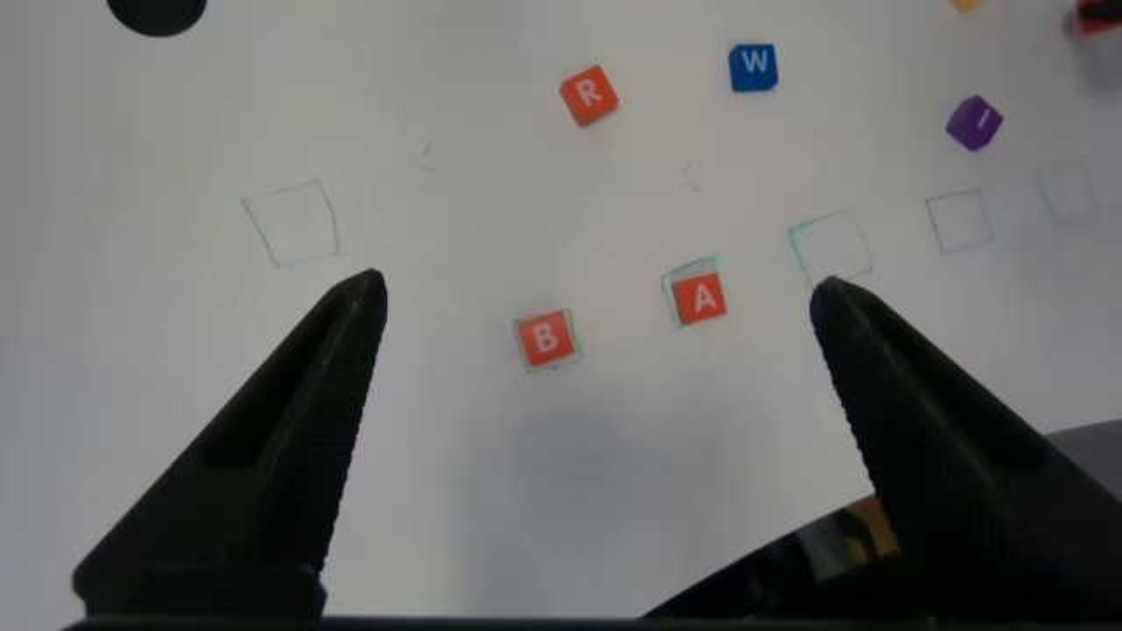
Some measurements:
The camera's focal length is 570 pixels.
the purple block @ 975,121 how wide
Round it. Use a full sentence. The physical width of the purple block @ 975,121 comes out to 3 centimeters.
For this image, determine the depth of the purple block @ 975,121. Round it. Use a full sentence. Measured from the camera, the purple block @ 975,121 is 44 centimeters away.
